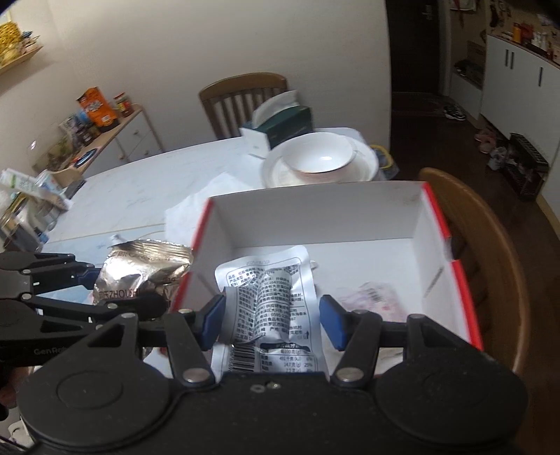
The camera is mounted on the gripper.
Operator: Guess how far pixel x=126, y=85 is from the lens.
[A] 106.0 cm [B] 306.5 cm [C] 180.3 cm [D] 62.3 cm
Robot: [A]
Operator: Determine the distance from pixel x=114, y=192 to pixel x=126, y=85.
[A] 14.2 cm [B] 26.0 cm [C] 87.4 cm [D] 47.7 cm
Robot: [C]
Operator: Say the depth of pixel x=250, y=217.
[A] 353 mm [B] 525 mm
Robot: [A]
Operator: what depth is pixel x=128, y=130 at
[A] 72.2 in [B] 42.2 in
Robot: [B]
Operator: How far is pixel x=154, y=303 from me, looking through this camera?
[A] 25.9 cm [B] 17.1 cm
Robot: [B]
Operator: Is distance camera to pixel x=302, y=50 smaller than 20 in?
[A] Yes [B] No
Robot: [B]
